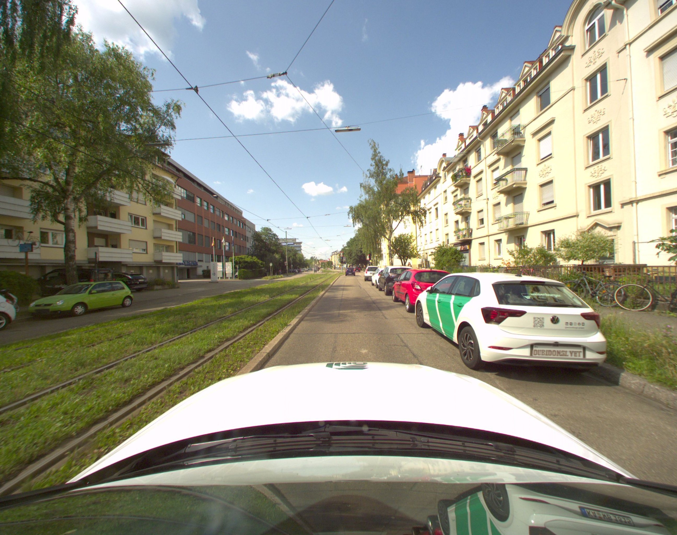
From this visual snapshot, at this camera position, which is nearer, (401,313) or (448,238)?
(401,313)

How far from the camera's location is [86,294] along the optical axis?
11.3 metres

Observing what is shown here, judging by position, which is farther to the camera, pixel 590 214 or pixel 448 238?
pixel 448 238

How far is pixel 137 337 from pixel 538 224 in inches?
892

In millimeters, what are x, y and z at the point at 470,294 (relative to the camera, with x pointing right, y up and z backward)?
(2057, -460, -4107)

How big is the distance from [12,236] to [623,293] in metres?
34.4

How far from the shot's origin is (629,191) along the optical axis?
12180 millimetres

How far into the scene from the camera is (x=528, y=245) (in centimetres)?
1906

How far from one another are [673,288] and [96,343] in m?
12.8

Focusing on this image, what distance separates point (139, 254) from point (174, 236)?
5.04 meters

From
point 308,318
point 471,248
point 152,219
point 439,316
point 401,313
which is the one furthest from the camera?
point 152,219

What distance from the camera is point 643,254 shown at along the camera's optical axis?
11.7 m

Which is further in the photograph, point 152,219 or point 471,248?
point 152,219

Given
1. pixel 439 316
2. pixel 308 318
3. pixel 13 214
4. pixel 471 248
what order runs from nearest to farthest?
1. pixel 439 316
2. pixel 308 318
3. pixel 13 214
4. pixel 471 248

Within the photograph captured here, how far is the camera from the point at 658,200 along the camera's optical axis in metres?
11.1

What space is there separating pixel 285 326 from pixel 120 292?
11947 mm

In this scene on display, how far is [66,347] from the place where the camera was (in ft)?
17.4

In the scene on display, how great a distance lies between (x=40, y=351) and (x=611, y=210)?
71.5 feet

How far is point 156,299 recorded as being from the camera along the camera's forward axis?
56.9 feet

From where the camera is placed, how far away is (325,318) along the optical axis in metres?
7.42

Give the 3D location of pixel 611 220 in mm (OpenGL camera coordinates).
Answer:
(13893, 2342, -13113)

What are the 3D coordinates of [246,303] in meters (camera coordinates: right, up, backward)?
(-4.07, -1.56, -10.64)

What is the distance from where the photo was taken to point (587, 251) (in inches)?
399
